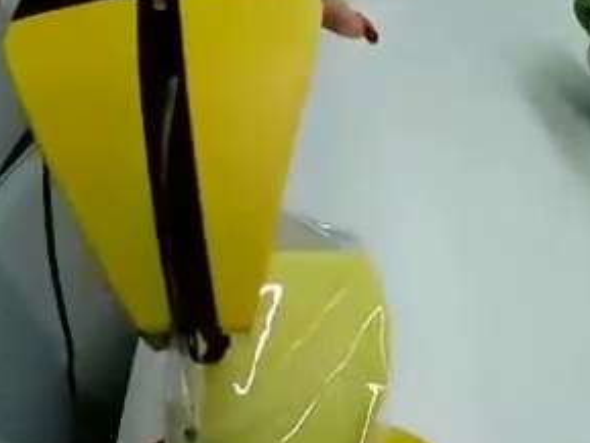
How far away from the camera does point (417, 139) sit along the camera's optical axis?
546 millimetres

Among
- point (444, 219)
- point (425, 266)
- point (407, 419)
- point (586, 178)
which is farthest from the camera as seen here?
point (586, 178)

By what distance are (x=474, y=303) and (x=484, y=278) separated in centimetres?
3.3

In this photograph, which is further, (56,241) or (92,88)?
(56,241)

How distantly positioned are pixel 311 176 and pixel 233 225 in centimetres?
45.3

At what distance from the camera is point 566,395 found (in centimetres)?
32.1

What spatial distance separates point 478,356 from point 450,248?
123 mm

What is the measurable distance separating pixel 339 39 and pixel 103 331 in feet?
2.029

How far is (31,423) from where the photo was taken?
0.285m

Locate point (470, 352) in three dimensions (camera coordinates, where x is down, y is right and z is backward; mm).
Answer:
(118, 161, -358)

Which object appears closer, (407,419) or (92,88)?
(92,88)

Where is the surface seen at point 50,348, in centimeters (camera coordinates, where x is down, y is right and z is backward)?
(10.9, -21.3, -32.1)

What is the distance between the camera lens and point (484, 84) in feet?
2.114

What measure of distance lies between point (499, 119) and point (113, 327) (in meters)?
0.580

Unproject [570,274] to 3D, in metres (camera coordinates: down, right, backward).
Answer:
(0.057, 0.306, -0.407)

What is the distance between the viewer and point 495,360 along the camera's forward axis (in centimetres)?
35.1

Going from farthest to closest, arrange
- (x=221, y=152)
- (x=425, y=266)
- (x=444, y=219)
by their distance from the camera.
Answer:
(x=444, y=219) → (x=425, y=266) → (x=221, y=152)

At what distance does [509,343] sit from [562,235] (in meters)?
0.171

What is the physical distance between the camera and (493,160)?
0.522m

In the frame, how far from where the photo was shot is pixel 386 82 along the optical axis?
0.636 metres

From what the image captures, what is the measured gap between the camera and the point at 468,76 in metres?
0.658

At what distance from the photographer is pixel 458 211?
1.528 feet

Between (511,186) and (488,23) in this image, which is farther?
(488,23)
